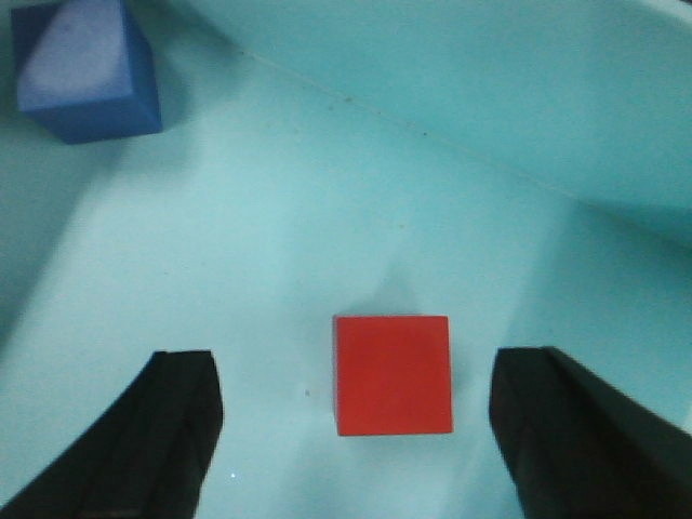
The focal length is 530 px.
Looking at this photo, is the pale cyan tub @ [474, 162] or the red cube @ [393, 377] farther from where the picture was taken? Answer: The pale cyan tub.
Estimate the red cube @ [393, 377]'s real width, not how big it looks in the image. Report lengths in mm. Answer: ~37mm.
